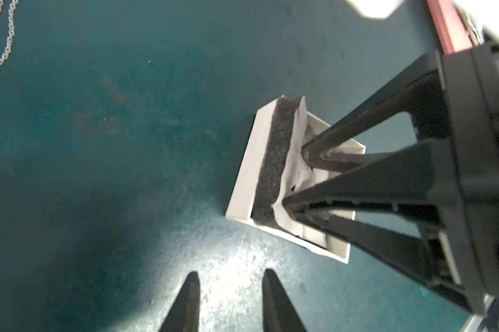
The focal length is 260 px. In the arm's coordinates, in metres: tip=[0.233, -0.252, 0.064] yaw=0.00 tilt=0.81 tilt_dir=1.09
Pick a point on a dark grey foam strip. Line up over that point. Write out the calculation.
Dark grey foam strip: at (273, 160)
Going straight down, the gripper lands at: (188, 261)
Error right in the picture ≈ 0.041 m
Error up in the picture ≈ 0.052 m
Picture right, in the arm's axes = (cos(yaw), sin(yaw)) = (cos(0.00), sin(0.00)) = (1.000, 0.000)
Picture up, in the arm's axes = (-sin(yaw), cos(yaw)) = (0.000, 1.000)
Move = error right × picture right + error up × picture up = 0.041 × (1.000, 0.000) + 0.052 × (0.000, 1.000) = (0.041, 0.052) m
Target = tip + move = (0.233, -0.252) + (0.041, 0.052) = (0.274, -0.200) m
Distance to move = √(0.041² + 0.052²) = 0.066 m
Lined up to begin with (within 0.02 m)? 0.066 ≥ 0.02, so no
